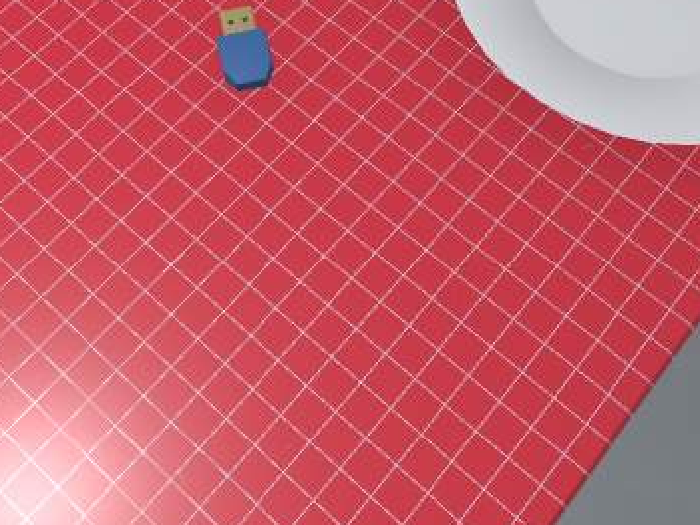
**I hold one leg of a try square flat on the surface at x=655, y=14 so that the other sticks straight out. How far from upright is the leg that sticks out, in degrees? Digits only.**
0

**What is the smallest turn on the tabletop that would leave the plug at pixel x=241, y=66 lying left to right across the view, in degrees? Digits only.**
76

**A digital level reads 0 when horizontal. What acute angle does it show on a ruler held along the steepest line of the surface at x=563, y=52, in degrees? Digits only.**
25

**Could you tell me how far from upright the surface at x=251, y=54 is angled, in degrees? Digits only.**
89

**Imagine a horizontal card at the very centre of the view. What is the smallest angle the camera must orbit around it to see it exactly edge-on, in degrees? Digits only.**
71

